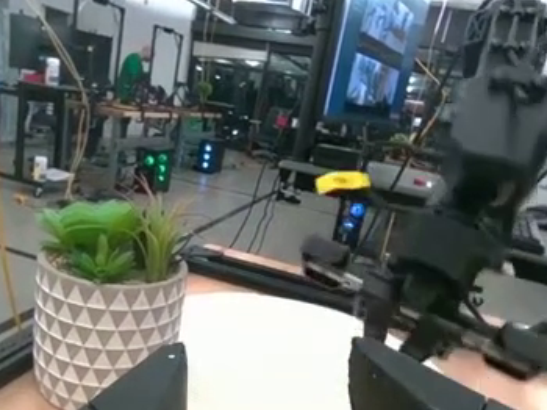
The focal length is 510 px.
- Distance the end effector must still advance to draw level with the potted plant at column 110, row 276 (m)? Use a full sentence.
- Along the gripper's pointing direction, the potted plant at column 110, row 276 lies ahead of the fingertips by 0.28 m.
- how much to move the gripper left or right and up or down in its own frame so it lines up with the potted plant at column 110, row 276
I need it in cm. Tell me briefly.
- Move the gripper 10 cm left and 9 cm down.
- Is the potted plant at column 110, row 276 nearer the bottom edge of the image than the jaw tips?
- No.
